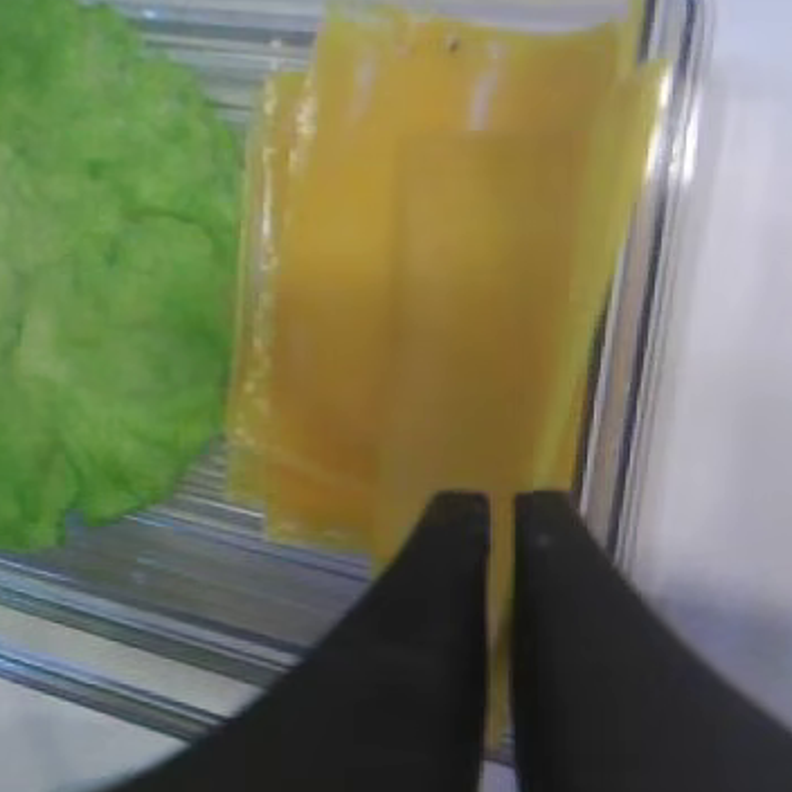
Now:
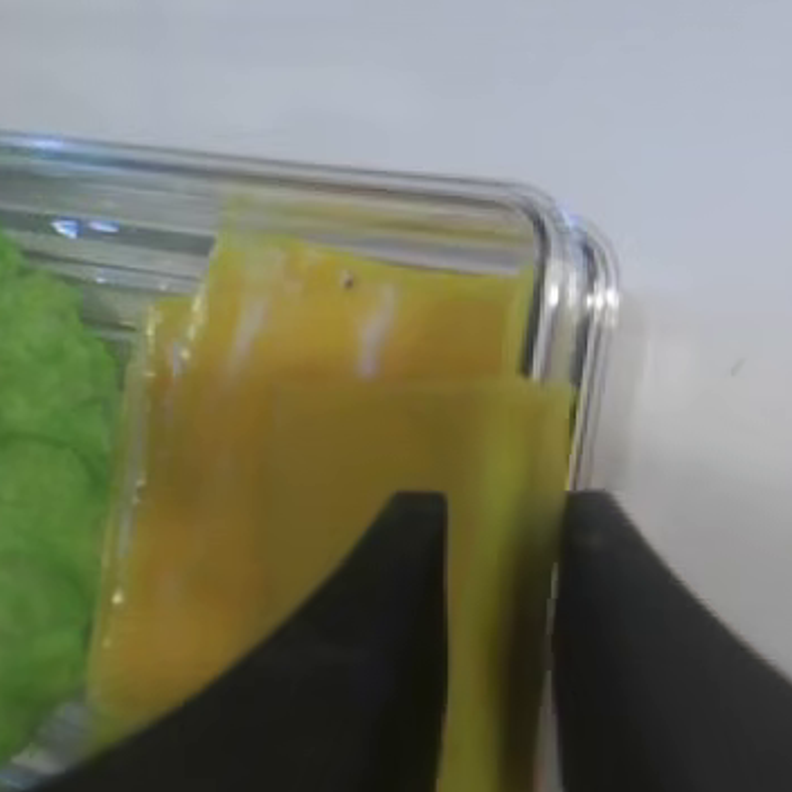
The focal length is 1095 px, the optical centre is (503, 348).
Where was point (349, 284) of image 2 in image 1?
[454, 47]
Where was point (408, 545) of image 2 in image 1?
on the gripper
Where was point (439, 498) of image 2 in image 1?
on the gripper
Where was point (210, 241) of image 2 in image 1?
[313, 25]
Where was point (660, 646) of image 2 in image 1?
on the gripper
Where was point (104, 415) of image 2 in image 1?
[226, 190]
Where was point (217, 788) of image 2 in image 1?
on the gripper
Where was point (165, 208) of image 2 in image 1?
out of view
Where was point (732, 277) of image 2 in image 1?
out of view
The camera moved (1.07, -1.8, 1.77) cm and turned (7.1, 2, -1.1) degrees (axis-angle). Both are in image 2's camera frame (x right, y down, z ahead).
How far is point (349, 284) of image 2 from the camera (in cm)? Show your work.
Same point in image 1: (454, 47)
Lens distortion: small
Without the rotation = (454, 47) rotated by (-7.1, -2, 1.1) degrees = (422, 187)
Parallax in y = 187 - 284 = -97 px
Pixels from centre = 187 - 348 = -161 px
Depth = (focal length * move down - pixels from centre * move ahead) / parallax = (1095 * (-1.8) - (-161) * 1.77) / (-97) = (-1971 - (-284.97)) / (-97) = -1686.03 / (-97) = 17.4 cm
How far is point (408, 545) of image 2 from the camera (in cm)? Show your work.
Same point in image 1: it moves with the camera, so can't triangulate
Depth by eye: about 10.2 cm
